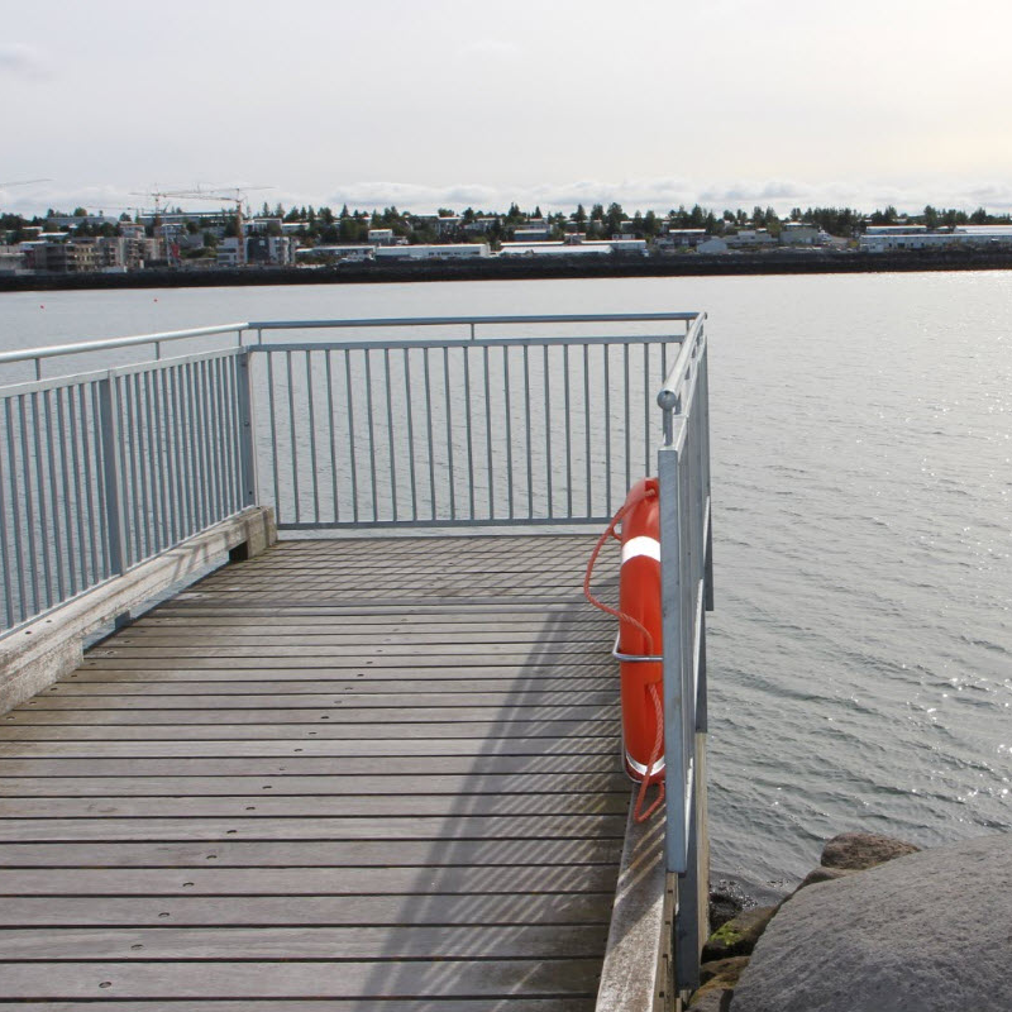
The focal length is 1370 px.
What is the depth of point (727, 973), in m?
5.656
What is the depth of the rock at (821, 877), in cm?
685.9
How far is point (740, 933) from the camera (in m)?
6.602
